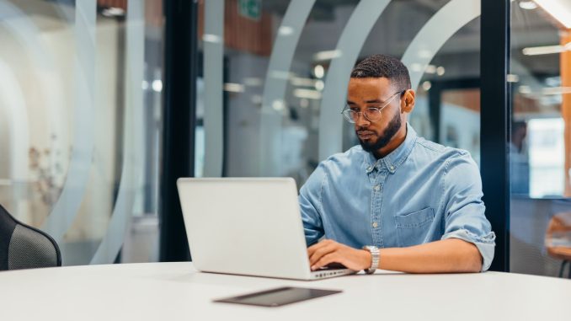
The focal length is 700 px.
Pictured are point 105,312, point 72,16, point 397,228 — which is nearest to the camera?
point 105,312

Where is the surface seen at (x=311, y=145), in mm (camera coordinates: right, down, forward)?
(130, -77, 3539)

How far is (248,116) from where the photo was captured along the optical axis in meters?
3.79

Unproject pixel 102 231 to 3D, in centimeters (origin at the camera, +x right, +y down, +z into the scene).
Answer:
(-99, 38, 379)

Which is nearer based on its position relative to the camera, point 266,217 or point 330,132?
point 266,217

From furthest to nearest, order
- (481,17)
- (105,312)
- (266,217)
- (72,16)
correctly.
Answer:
(72,16), (481,17), (266,217), (105,312)

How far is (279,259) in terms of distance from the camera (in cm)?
190

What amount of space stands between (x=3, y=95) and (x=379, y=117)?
1895 millimetres

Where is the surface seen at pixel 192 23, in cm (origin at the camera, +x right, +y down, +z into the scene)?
(-54, -79, 404)

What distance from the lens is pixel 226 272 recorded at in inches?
81.8

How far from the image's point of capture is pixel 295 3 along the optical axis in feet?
11.9

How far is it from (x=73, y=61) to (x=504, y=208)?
224 cm

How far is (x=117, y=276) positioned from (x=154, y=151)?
208 centimetres

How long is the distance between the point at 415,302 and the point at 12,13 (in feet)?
8.63

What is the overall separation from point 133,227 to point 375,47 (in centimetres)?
168

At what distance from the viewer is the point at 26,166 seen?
11.2 feet

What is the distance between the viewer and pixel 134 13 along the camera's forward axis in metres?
3.90

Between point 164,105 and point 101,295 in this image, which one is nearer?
point 101,295

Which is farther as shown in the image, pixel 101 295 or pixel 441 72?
pixel 441 72

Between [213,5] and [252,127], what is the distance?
0.77m

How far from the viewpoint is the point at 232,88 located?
152 inches

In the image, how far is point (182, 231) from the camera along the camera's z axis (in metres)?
4.07

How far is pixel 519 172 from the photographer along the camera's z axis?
293 cm
